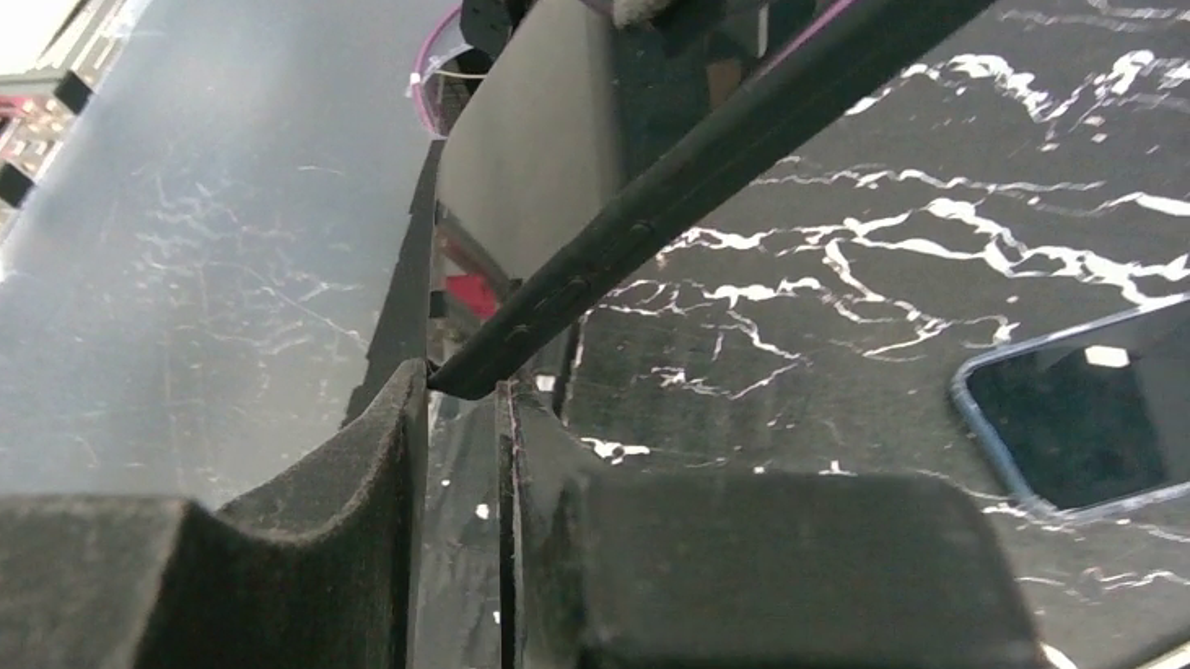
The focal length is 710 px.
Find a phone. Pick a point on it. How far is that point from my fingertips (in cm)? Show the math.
Where the fingertips would meet: pixel (463, 380), depth ≈ 14.9 cm
Phone: pixel (1071, 399), depth ≈ 30.0 cm
Ahead = object depth − fingertip depth = 30.0 − 14.9 = 15.1 cm
Right of the fingertips ≈ 25.4 cm
Down from the fingertips ≈ 2.7 cm
Distance = √(ahead² + right² + down²) = √(15.1² + 25.4² + 2.7²) = 29.7 cm
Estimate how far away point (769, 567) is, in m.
0.032
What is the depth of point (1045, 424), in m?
0.298
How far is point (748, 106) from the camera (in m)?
0.082
